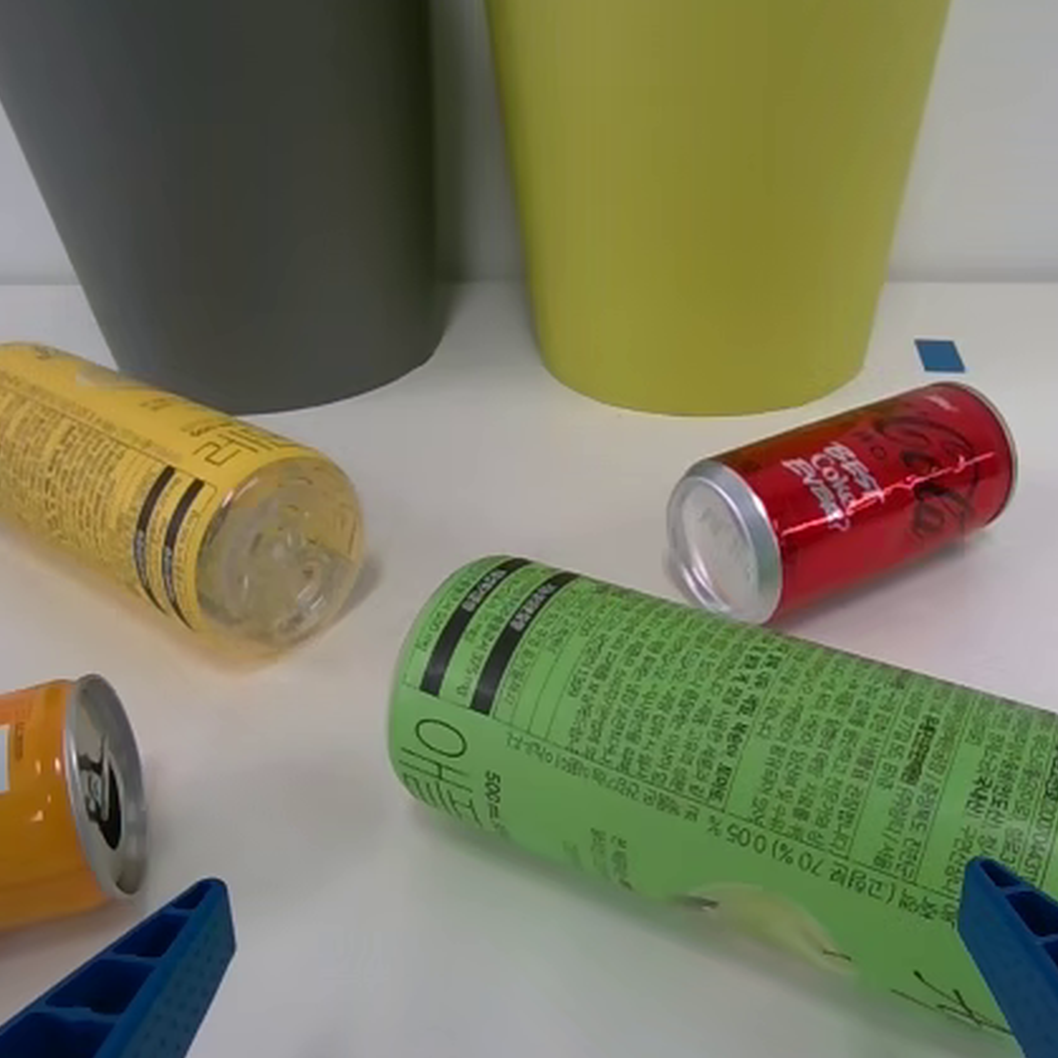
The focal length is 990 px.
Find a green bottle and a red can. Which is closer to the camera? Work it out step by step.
Green bottle: at (789, 761), depth: about 18.3 cm
Red can: at (842, 498), depth: about 28.7 cm
Compare the depths: 18.3 < 28.7
Closer to the camera: green bottle
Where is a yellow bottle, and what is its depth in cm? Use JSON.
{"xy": [167, 513], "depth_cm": 26.8}
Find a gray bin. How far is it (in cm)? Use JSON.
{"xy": [236, 79], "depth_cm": 35.0}
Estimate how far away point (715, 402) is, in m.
0.42
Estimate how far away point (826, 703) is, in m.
0.19
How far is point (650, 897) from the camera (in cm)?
20.6
